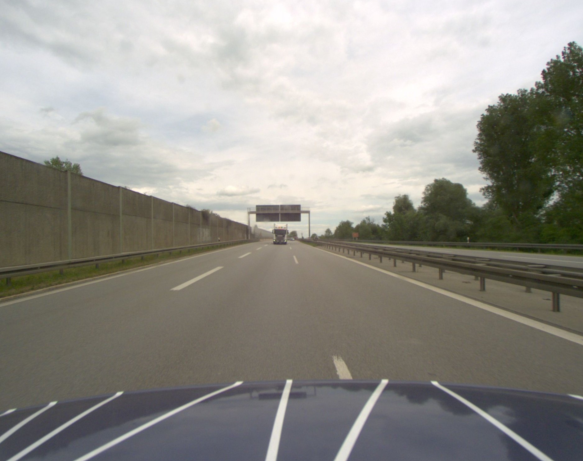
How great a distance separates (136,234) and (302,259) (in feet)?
36.1

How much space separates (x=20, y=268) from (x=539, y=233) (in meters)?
65.0

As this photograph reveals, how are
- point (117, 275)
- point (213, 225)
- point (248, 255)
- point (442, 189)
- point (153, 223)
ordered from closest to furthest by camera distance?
point (117, 275) < point (153, 223) < point (248, 255) < point (213, 225) < point (442, 189)

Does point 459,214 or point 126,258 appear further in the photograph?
point 459,214

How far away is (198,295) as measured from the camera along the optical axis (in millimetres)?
8049

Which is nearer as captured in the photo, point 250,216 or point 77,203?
point 77,203

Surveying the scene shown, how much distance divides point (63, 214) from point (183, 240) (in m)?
14.5

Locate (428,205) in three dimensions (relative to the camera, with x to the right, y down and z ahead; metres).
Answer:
(32.53, -5.85, 67.70)

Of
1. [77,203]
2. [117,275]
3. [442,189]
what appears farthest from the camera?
[442,189]

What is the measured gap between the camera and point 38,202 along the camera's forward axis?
11202 mm

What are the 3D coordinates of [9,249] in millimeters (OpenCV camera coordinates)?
(-10062, 700, 9980)

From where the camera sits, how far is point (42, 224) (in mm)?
11368

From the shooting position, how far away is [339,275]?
11.4 metres

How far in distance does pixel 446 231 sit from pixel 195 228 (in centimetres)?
5762

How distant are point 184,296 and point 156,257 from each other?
12.3 m

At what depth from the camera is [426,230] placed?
7517 cm

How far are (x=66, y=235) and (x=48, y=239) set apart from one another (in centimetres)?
98

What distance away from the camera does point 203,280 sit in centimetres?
1064

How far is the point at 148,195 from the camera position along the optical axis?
20.4 m

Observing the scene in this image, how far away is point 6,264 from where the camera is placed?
9855 mm

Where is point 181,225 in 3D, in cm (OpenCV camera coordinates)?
(-1028, -40, 2627)

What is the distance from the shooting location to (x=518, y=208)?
2748 inches

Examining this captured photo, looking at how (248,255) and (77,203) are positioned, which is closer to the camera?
(77,203)
